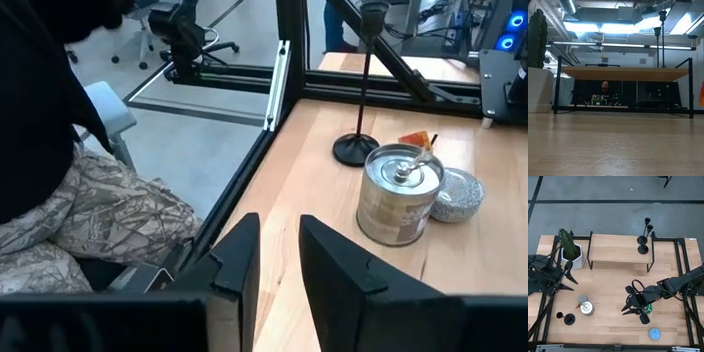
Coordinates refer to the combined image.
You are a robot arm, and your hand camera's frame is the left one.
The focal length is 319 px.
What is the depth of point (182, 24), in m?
0.589
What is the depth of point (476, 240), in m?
0.347
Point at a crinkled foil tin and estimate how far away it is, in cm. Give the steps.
Pixel: (455, 194)
Opposite edges: (451, 222), (467, 171)
Apparent size = √((467 − 451)² + (222 − 171)²) = 53 px
Real size ≈ 6.3 cm
Distance = focal length × real size / apparent size = 319 × 6.3 / 53 = 37.9 cm
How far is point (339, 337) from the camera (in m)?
0.073
